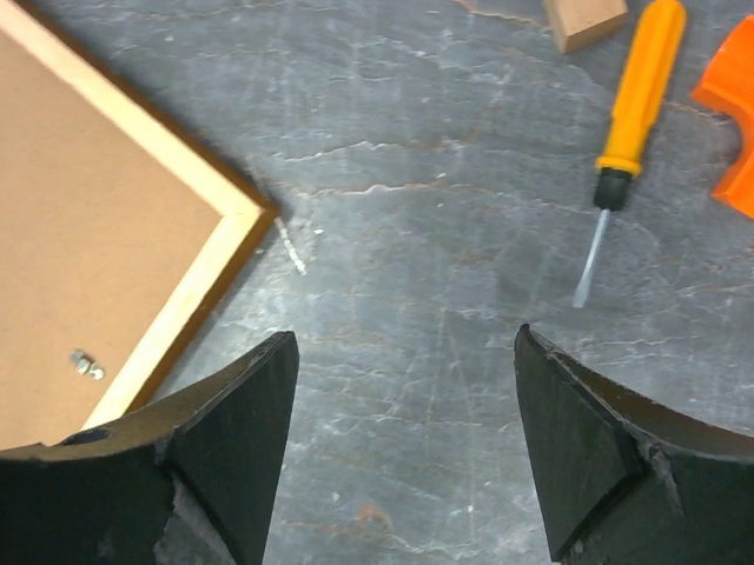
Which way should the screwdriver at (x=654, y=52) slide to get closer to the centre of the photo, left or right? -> Left.
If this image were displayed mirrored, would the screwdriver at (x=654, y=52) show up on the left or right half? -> Left.
